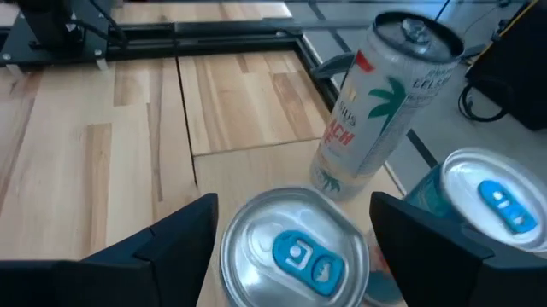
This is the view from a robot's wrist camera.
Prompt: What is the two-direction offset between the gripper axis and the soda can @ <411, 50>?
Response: Right by 67mm; up by 56mm

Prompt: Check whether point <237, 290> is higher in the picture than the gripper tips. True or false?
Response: False

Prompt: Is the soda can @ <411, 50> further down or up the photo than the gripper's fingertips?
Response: Up

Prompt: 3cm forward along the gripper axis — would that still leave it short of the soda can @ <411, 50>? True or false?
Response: True

